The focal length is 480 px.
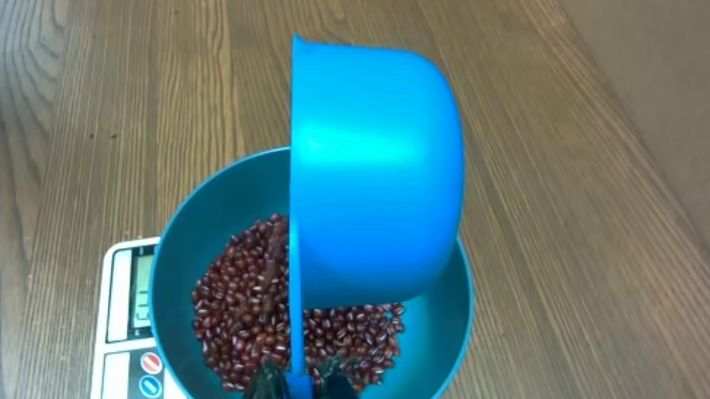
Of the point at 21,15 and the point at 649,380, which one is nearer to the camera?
the point at 649,380

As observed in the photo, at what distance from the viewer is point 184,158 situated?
39.3 centimetres

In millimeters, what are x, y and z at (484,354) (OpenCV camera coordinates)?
(91, 110, 341)

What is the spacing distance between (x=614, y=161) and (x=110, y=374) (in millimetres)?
452

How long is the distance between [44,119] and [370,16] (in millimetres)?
338

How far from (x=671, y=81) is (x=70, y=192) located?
52.6 cm

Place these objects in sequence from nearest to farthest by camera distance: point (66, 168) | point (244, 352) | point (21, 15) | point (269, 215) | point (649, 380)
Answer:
point (244, 352) < point (269, 215) < point (649, 380) < point (66, 168) < point (21, 15)

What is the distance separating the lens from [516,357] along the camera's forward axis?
13.54 inches

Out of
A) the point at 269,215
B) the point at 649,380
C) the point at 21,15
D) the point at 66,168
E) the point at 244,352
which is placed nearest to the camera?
the point at 244,352

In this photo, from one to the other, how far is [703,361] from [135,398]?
1.310 ft

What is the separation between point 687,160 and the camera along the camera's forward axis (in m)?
0.438

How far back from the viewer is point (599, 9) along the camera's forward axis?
52.4 cm

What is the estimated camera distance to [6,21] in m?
0.450

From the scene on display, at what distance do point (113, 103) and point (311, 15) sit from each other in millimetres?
224

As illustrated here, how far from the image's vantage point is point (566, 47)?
534 millimetres

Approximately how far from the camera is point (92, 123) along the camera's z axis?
1.309 feet

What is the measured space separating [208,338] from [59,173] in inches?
8.49

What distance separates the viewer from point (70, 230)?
13.58 inches

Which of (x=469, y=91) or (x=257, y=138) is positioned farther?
(x=469, y=91)

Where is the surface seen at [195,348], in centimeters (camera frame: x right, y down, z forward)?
(-9.0, 8.4, 25.7)

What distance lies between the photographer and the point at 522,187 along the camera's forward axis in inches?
16.75

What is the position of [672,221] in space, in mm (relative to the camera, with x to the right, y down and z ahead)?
(271, 19, 428)

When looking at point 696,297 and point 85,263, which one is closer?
point 85,263
